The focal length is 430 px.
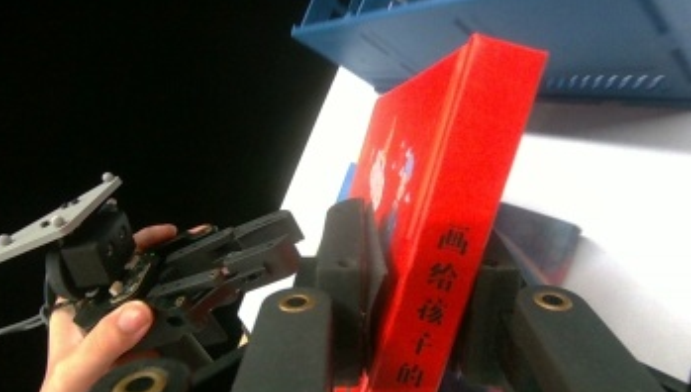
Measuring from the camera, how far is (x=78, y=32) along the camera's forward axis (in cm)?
97.3

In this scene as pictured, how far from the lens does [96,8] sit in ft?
3.21

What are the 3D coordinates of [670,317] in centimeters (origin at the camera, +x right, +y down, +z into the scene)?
(13.1, 4.9, 16.6)

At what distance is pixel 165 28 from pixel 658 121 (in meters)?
1.10

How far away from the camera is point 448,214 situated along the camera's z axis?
0.240 ft

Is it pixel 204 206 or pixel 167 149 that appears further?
pixel 204 206

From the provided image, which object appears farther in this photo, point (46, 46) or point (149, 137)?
point (149, 137)

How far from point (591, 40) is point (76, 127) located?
1113 millimetres

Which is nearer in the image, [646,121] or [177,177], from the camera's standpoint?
[646,121]

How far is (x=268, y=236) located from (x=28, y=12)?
0.99m

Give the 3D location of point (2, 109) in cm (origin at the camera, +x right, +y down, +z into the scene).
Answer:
(-72.8, -18.3, 94.3)

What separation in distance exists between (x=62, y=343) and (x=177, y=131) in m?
0.93

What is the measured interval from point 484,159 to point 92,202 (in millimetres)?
249

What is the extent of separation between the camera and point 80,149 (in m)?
1.03

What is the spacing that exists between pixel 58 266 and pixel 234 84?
988 millimetres

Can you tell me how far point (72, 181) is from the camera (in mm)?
1038

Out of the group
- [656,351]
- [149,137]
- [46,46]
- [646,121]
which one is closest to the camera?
[656,351]

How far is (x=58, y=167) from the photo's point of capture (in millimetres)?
1018

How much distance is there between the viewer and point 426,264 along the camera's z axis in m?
0.07

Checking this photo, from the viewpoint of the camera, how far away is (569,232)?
18.8 centimetres

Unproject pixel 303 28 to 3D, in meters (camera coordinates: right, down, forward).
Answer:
(-0.029, -0.120, 0.311)

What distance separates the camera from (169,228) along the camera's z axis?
1.010 ft

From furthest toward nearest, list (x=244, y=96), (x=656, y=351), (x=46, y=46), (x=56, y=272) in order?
(x=244, y=96) > (x=46, y=46) > (x=56, y=272) > (x=656, y=351)
